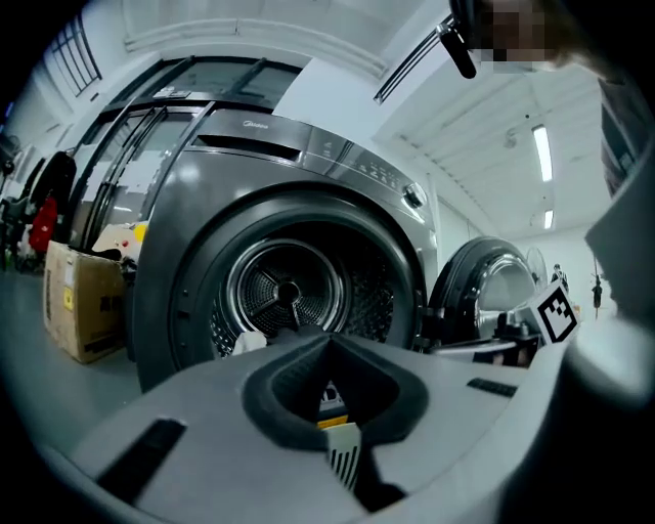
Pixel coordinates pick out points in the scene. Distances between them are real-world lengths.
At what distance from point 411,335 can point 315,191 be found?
0.352 metres

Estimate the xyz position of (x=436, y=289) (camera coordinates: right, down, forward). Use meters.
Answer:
(0.239, 0.062, 0.300)

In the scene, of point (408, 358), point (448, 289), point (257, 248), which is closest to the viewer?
point (408, 358)

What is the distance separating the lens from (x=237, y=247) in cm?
19.1

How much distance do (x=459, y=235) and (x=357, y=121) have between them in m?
2.719

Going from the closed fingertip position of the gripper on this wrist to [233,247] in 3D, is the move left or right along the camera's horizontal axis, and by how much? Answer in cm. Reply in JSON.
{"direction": "left", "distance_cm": 13.6}

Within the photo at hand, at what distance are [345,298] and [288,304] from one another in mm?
268

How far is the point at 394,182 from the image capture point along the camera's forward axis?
310mm

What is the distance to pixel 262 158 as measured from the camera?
19.9 centimetres

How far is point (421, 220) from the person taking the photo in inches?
13.34

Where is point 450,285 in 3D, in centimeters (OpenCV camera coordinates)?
(26.1, 5.1, 27.9)

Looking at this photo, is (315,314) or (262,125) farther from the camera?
(315,314)

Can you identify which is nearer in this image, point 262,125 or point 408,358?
point 408,358

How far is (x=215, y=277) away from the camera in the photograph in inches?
7.00

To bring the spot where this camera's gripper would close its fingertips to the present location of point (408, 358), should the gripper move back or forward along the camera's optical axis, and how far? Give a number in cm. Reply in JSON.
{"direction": "back", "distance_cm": 4.7}

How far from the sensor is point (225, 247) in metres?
0.184

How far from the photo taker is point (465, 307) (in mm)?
257

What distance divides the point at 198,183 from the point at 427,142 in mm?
2736

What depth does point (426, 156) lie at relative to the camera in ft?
6.277

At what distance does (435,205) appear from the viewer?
192.9cm

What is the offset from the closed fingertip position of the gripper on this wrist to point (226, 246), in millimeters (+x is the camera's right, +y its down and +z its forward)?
(-145, -74, 75)

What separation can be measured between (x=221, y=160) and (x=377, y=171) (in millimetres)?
285

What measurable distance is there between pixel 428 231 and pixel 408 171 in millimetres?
2028

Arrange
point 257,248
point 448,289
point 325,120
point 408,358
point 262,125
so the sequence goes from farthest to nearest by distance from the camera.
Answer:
point 325,120 → point 257,248 → point 448,289 → point 262,125 → point 408,358

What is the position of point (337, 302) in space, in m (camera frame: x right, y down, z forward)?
(0.040, 0.197, 0.722)

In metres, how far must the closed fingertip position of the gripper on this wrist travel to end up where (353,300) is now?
0.617

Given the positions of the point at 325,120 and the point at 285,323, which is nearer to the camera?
the point at 285,323
